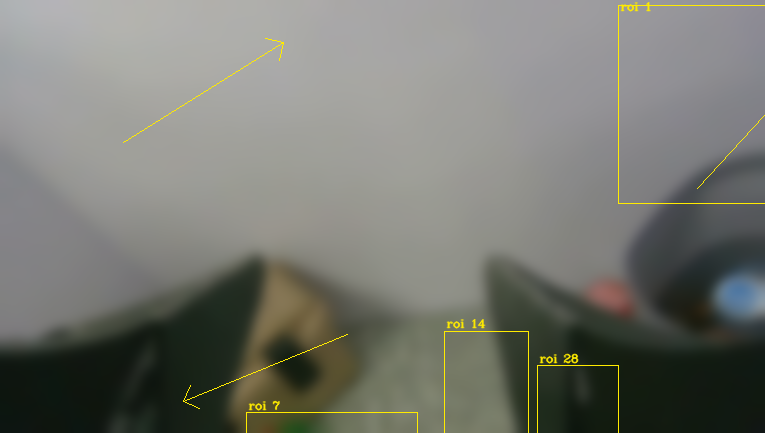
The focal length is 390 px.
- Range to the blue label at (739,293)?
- About 33.4cm.
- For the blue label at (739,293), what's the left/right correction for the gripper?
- 30.8cm right.
